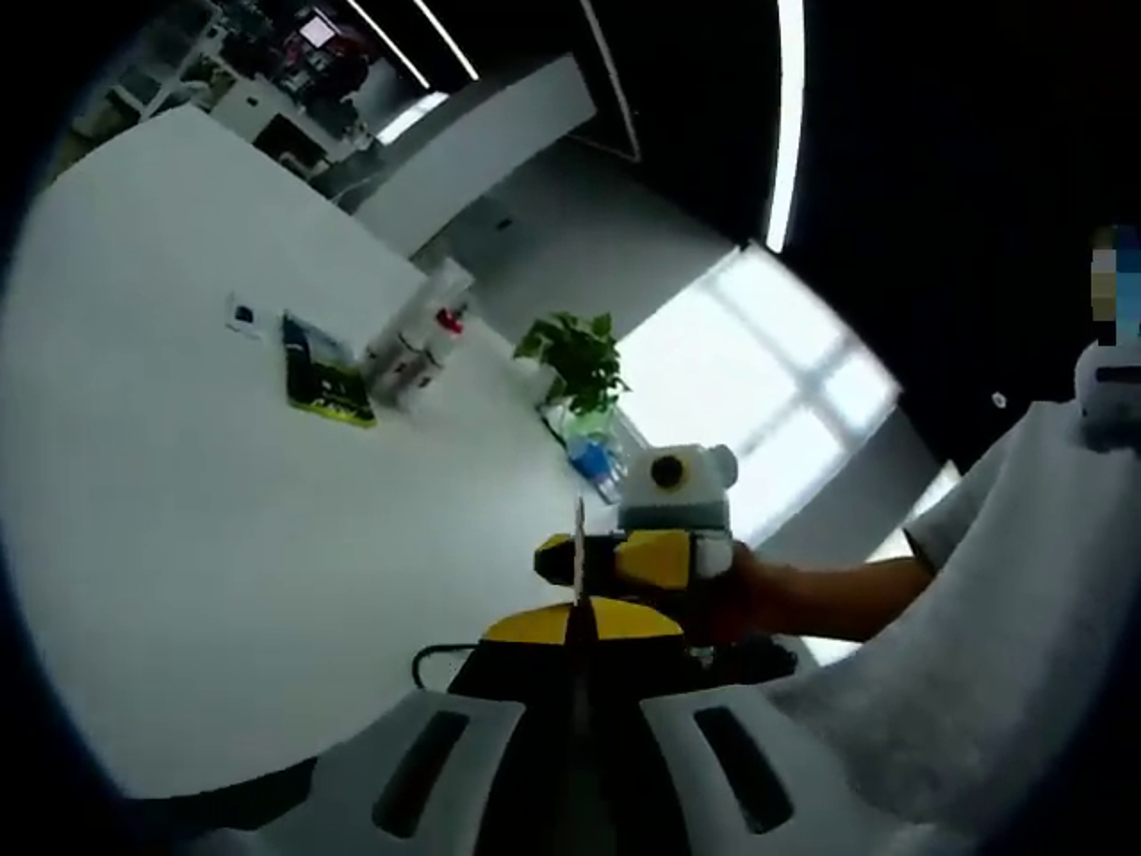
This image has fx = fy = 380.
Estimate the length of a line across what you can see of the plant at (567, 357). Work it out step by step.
True size ≈ 37.0 cm
Edge pixels: (556, 312), (582, 414)
Apparent size = √((582 - 556)² + (414 - 312)²) = 105 px
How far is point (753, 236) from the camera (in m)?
2.46
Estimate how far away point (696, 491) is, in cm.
24.0
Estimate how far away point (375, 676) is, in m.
0.17
